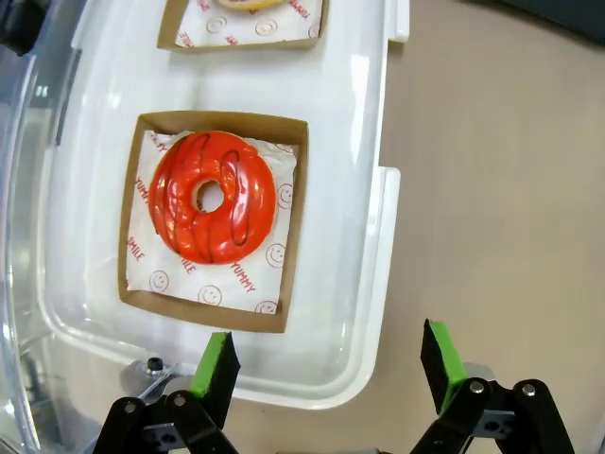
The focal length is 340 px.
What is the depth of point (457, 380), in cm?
9.6
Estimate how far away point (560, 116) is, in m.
0.232
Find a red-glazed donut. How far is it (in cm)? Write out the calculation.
Position in the image: (219, 236)
Opposite edges: (212, 131), (212, 263)
Size in the image = 263 - 131 = 132 px
Actual size ≈ 8.9 cm
Depth = focal length * actual size / size in the image = 340 * 8.9 / 132 = 22.9 cm
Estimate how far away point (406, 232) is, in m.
0.248
